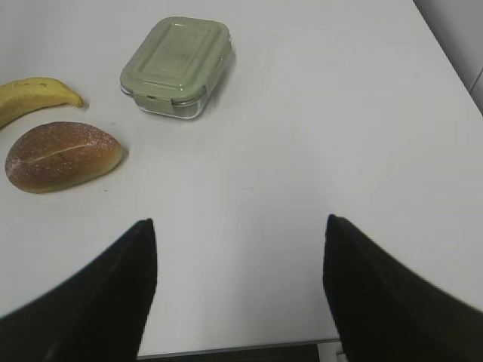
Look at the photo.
One statement says the banana is right of the image centre; another says it is left. Which should be rejected, the first or the second?
Answer:
The first
Would taping a card over the right half of the image leave the banana mostly uncovered?
Answer:
Yes
